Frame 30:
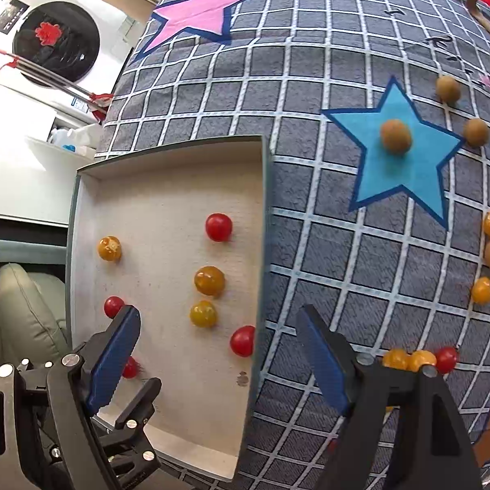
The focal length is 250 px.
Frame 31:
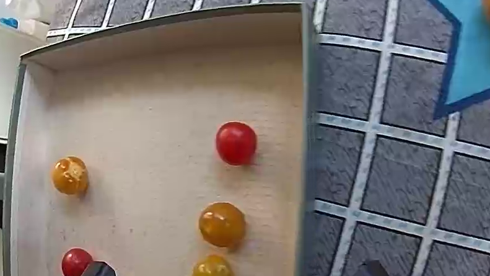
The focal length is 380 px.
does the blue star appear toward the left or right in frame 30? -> Right.
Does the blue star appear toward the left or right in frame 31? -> Right.
